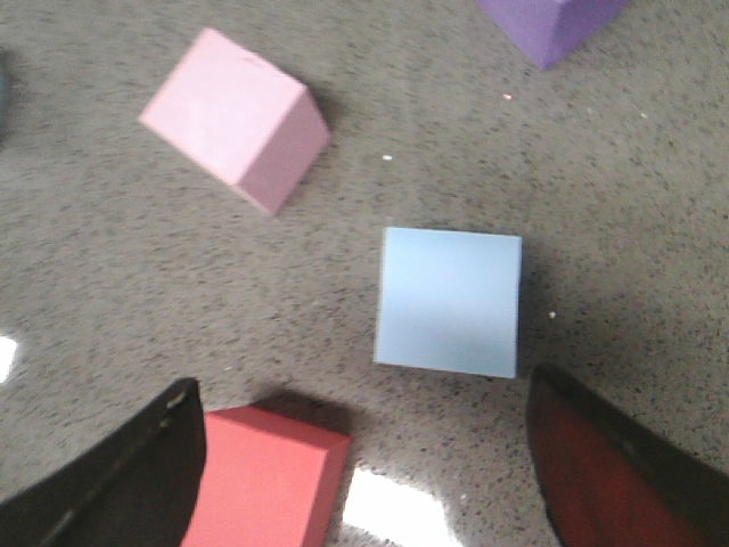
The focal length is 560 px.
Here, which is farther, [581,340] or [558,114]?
[558,114]

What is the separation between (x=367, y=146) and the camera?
32.4 cm

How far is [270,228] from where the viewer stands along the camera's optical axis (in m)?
0.323

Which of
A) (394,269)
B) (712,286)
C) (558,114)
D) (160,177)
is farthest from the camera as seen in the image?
(160,177)

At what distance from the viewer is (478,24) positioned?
32.7cm

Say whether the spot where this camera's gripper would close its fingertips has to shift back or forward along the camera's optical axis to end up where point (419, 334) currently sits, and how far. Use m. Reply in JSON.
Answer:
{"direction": "forward", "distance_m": 0.121}

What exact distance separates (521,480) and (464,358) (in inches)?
3.47

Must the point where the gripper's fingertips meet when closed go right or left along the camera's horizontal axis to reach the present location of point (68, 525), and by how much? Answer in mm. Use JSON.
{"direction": "left", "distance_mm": 37}

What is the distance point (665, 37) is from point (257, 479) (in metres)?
0.307

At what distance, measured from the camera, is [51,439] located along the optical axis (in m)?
0.320

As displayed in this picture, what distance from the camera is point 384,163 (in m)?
0.320

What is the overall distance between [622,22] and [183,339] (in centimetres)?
30.2

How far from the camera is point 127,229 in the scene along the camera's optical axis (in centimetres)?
33.8

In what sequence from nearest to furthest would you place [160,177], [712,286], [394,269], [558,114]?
[394,269], [712,286], [558,114], [160,177]

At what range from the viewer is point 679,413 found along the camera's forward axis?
0.895 feet

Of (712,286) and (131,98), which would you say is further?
(131,98)

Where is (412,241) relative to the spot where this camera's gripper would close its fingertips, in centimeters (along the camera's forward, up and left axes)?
(12.9, 4.0, -2.0)

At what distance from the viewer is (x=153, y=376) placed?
0.317m

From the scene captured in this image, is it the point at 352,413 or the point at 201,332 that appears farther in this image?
the point at 201,332

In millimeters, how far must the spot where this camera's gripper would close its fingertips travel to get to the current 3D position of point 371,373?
183

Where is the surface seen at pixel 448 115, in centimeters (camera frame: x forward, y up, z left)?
(31.9, 8.2, -5.0)

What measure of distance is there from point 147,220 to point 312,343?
0.127 metres

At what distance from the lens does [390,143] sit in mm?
322

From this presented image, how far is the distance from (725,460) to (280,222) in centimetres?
25.3

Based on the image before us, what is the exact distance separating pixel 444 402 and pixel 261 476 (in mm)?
101

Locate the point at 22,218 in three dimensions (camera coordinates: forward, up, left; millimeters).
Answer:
(351, 26, 210)

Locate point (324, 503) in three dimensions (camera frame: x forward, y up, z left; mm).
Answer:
(258, -111, 17)
